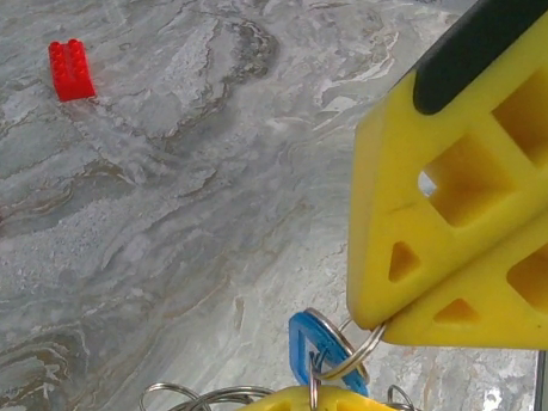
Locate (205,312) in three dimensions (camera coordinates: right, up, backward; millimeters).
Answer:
(-45, -72, -313)

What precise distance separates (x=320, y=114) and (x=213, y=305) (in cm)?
21.7

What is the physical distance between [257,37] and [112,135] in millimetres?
202

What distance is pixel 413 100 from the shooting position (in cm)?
6.0

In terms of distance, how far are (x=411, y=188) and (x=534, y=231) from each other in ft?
0.06

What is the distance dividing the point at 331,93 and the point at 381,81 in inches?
2.28

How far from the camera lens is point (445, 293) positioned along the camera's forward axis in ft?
0.22

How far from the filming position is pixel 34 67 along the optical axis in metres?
0.48

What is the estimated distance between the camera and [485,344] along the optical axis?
2.70 inches

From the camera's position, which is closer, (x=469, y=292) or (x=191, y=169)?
(x=469, y=292)

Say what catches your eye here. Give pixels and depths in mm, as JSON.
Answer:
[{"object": "tabletop", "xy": [156, 214], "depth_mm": 366}]

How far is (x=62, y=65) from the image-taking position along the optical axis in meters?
0.45

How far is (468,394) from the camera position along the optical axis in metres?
0.28

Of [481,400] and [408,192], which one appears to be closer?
[408,192]

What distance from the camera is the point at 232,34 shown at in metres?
0.53

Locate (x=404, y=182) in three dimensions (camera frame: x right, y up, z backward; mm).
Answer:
(18, 3, -63)

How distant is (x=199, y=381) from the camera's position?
28.2 centimetres

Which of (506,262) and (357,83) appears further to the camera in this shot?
(357,83)
